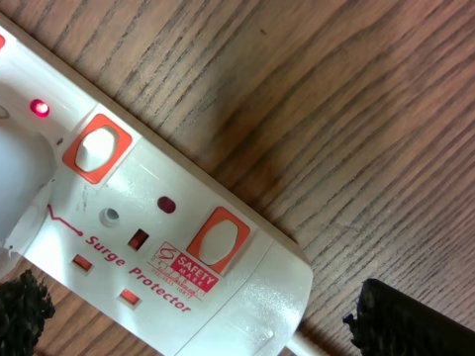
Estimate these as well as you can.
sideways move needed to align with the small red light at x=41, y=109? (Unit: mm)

Left: 56 mm.

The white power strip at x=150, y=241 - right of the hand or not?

No.

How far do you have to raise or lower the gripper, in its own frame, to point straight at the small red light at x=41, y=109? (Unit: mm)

Up: 47 mm.

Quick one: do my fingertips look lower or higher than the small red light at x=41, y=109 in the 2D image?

Lower.

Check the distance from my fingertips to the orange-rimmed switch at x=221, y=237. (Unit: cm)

2.7 cm.

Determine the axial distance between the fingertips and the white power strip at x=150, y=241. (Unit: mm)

25 mm.

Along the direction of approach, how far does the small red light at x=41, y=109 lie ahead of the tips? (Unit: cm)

3.7 cm.

